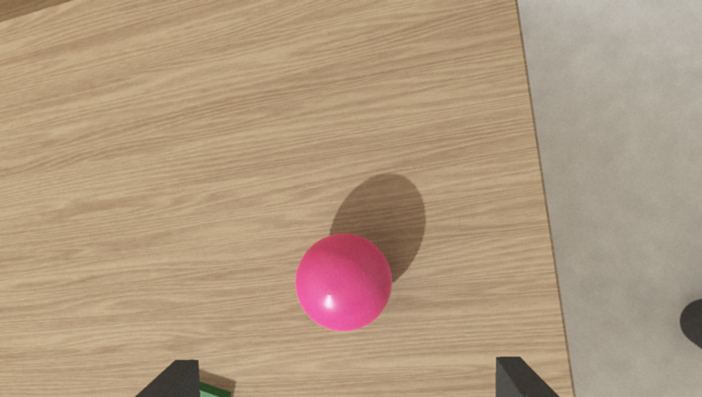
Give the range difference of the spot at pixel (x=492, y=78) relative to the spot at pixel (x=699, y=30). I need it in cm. Just about -52.0cm.
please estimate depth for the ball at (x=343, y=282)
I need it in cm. The depth is 31.3cm.
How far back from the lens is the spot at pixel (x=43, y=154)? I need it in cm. I'd estimate 45.3cm.
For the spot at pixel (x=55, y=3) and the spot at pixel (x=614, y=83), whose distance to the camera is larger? The more distant is the spot at pixel (x=614, y=83).
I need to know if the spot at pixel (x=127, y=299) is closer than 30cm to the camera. No.
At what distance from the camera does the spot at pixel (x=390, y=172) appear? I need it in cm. 37.1cm from the camera.
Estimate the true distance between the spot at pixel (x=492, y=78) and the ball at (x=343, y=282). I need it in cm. Around 18.2cm, point to point.
